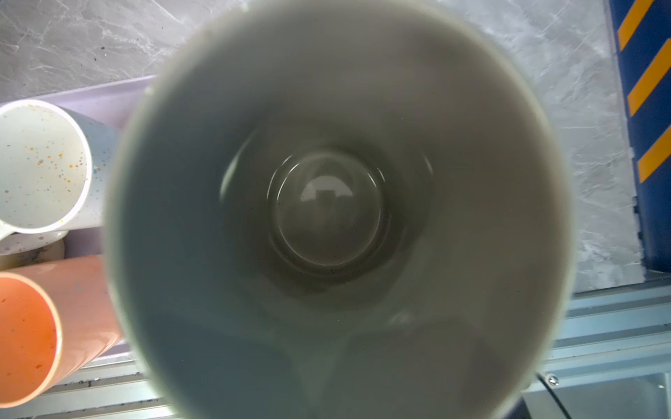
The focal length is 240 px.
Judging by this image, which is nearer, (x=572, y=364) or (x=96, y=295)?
(x=96, y=295)

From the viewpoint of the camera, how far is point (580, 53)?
10.55 inches

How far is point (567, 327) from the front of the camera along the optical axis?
264mm

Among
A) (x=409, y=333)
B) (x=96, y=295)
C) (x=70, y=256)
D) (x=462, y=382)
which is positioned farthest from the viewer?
(x=70, y=256)

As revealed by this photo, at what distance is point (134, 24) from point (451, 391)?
0.40m

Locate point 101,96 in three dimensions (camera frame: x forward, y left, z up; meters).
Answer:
(0.261, 0.251, 0.110)

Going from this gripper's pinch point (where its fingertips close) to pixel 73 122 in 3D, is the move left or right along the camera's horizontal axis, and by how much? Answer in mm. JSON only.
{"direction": "left", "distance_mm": 180}

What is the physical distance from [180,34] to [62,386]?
398 millimetres

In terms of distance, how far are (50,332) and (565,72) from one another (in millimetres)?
547

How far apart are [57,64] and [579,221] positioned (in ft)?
2.02

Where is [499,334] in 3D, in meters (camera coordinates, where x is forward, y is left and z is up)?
(0.063, -0.046, -0.033)

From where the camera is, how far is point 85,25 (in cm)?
26.7

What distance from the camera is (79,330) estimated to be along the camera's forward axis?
18.0cm

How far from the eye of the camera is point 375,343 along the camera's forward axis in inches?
3.50

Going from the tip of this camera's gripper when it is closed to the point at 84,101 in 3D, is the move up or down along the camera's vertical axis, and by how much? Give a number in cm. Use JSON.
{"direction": "up", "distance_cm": 15.6}

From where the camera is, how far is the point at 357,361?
0.08 m

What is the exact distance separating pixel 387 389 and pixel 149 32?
1.235 feet

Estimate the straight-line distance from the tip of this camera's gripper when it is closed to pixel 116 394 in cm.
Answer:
33.0

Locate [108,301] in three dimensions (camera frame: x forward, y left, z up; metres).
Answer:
(0.205, 0.191, -0.081)

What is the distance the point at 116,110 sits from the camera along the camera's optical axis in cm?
26.3

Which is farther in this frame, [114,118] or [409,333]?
[114,118]

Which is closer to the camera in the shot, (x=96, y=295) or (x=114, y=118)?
(x=96, y=295)

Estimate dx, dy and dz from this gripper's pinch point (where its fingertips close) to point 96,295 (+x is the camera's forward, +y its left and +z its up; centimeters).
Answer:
(10.2, 19.2, -2.3)

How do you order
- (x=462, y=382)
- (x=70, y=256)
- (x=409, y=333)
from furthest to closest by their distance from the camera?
1. (x=70, y=256)
2. (x=409, y=333)
3. (x=462, y=382)

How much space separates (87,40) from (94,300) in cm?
27.1

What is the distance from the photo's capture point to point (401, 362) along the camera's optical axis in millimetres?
76

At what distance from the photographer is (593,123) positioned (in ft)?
0.88
